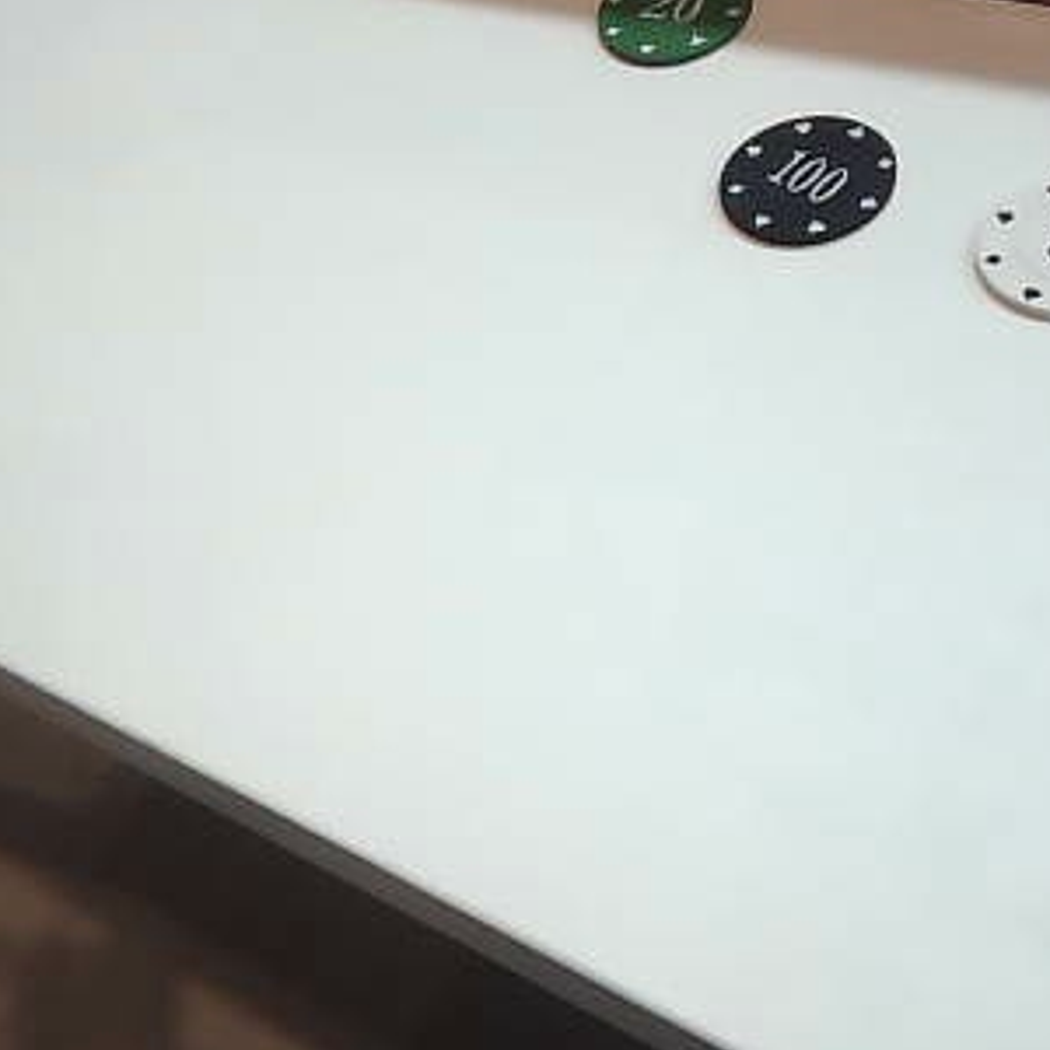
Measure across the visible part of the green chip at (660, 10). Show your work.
Real size ~ 3.8 cm
Edges: (600, 10), (750, 10)
Size in the image = 750 - 600 = 150 px
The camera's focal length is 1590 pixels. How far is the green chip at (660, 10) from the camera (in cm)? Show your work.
Distance = focal length * real size / size in the image = 1590 * 3.8 / 150 = 40.3 cm
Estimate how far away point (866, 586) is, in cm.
30.8
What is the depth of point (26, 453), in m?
0.389
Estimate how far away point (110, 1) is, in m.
0.478
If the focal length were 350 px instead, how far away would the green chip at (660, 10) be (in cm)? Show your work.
Distance = focal length * real size / size in the image = 350 * 3.8 / 150 = 8.9 cm
